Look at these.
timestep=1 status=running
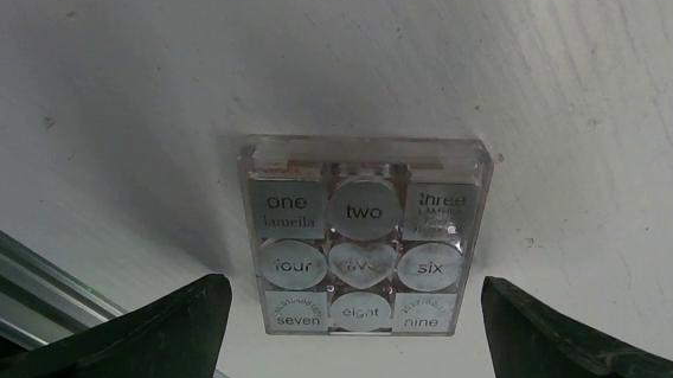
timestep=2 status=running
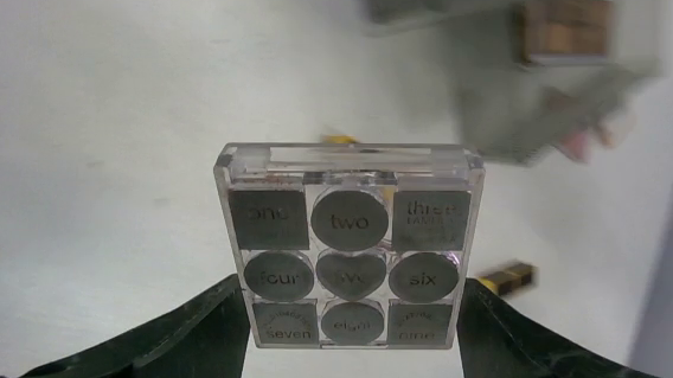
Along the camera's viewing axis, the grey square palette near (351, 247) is 4in out.
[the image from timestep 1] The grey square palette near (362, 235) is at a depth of 5in.
